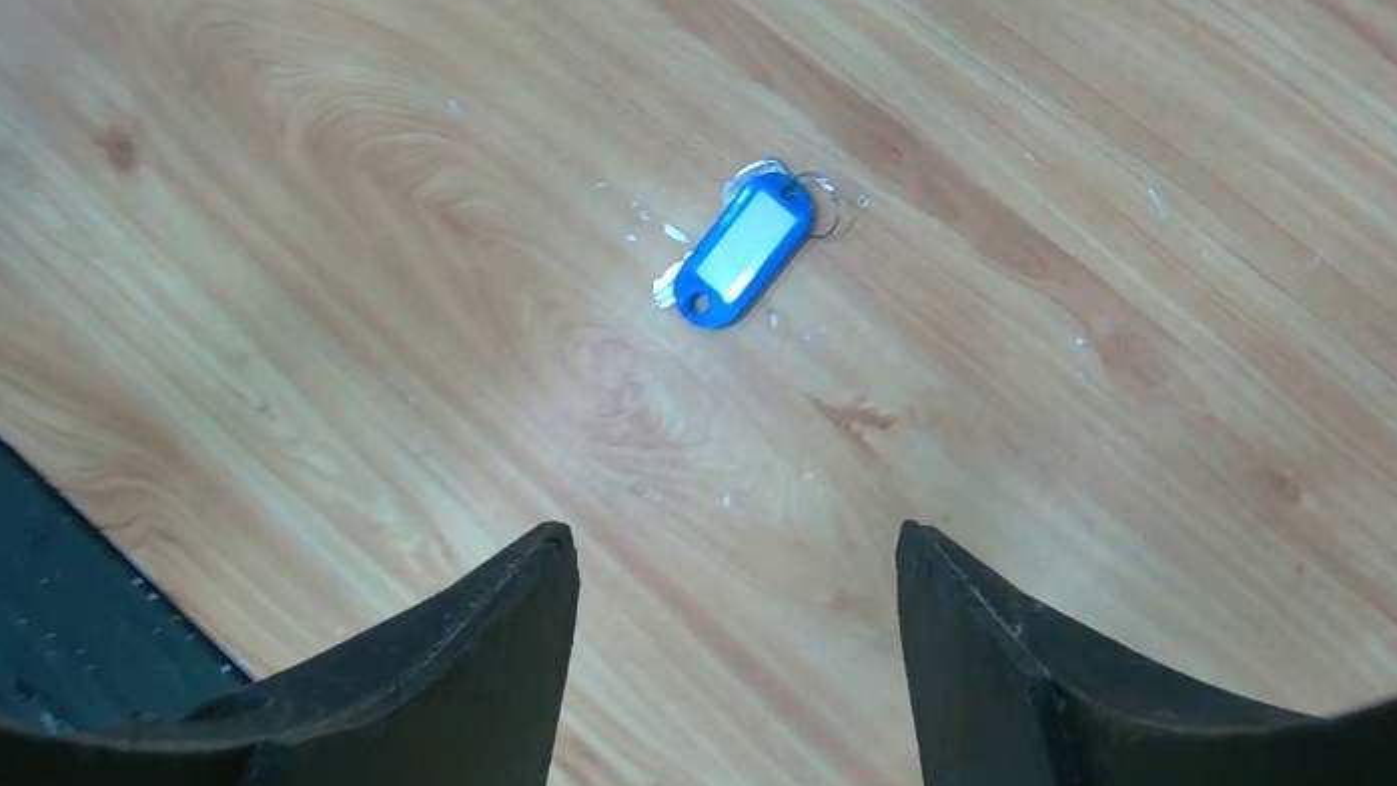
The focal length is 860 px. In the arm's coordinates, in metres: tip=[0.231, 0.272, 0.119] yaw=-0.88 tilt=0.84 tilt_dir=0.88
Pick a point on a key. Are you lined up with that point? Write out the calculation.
Key: at (746, 249)
Going straight down, the gripper lands at: (792, 486)
Offset right in the picture: about -0.011 m
Offset up in the picture: about 0.067 m
Picture right, in the arm's axes = (cos(yaw), sin(yaw)) = (cos(-0.88), sin(-0.88)) = (0.637, -0.771)
Picture up, in the arm's axes = (-sin(yaw), cos(yaw)) = (0.771, 0.637)
Move = offset right * picture right + offset up * picture up = -0.011 * (0.637, -0.771) + 0.067 * (0.771, 0.637) = (0.045, 0.051) m
New position = tip + move = (0.231, 0.272) + (0.045, 0.051) = (0.276, 0.323) m
Length of the move = sqrt(0.045^2 + 0.051^2) = 0.068 m
Lined up (within 0.02 m)? 0.068 >= 0.02, so no
